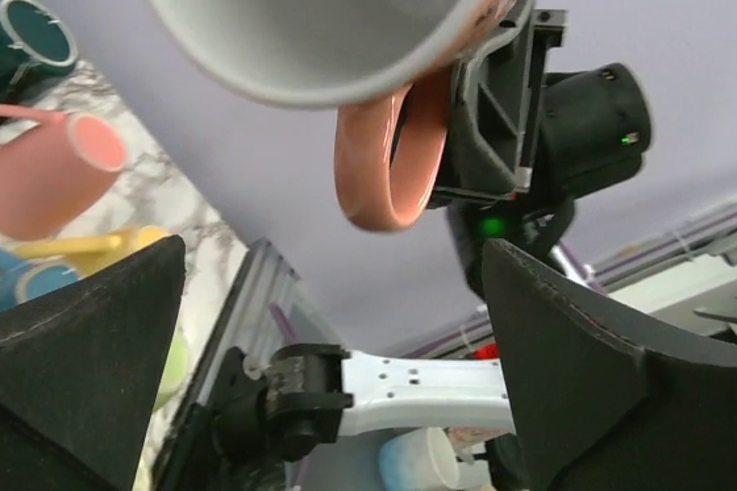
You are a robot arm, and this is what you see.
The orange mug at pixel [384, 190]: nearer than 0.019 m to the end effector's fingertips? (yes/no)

no

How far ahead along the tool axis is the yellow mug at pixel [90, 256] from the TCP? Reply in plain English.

The gripper's remaining advance to be level with the yellow mug at pixel [90, 256] is 4.9 in.

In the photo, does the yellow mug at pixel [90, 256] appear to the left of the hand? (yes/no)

yes

